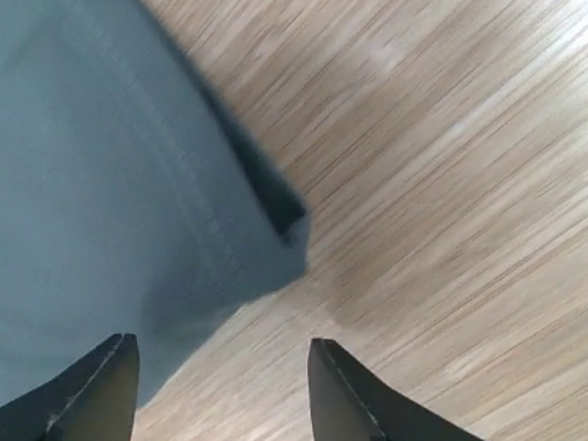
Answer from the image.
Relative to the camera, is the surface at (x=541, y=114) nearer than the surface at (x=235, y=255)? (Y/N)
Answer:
Y
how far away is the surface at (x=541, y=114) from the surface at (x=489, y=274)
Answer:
Approx. 3.7 cm
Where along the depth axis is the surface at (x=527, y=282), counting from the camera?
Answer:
Approx. 14.7 cm
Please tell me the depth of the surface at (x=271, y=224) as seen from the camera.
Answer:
Approx. 15.5 cm
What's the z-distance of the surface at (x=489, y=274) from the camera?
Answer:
Approx. 14.8 cm
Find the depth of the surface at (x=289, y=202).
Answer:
Approx. 15.3 cm
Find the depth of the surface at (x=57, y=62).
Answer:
Approx. 15.8 cm
